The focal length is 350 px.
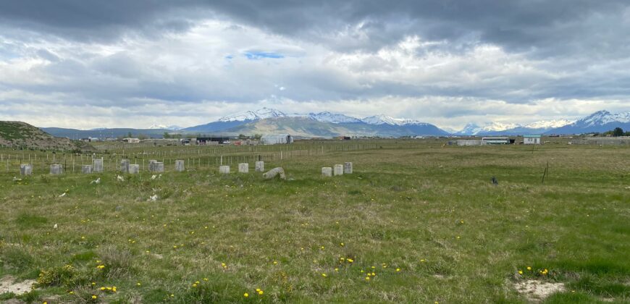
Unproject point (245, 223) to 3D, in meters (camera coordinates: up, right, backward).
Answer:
(-3.58, -3.47, -17.64)

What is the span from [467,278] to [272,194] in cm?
1632

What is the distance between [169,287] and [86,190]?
21.0m

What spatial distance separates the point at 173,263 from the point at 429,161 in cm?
5444

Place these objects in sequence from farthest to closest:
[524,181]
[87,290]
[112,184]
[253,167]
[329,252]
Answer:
[253,167], [524,181], [112,184], [329,252], [87,290]

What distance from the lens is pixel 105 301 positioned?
8570mm

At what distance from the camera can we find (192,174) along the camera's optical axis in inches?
1323

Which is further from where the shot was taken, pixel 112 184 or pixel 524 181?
pixel 524 181

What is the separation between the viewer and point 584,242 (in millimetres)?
14336

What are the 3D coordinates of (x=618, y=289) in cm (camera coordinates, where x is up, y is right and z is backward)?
(-383, 847, -980)

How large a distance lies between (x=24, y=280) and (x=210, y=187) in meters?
17.4

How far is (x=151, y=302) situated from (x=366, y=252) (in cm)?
756

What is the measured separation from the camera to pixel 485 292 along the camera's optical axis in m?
9.86

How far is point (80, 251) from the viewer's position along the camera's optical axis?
12789 millimetres

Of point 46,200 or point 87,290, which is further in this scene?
point 46,200

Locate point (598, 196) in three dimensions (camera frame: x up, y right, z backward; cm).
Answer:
(-300, 1909, -2367)

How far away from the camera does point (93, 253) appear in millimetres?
12141

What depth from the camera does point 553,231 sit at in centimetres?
1622

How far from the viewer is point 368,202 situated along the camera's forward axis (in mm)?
23344

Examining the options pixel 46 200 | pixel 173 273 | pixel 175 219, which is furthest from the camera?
pixel 46 200

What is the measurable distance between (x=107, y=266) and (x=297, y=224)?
8854 mm

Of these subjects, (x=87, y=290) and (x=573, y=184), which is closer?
(x=87, y=290)

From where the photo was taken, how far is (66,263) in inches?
440
